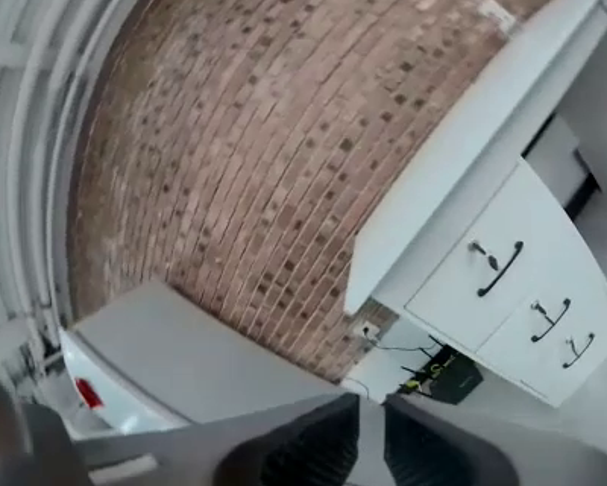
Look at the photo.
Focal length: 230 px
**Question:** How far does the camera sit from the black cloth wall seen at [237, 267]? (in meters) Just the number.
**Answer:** not in view

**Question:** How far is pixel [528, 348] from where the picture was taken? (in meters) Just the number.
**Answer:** 0.297

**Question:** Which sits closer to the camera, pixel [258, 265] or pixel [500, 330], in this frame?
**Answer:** pixel [500, 330]

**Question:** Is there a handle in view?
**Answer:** yes

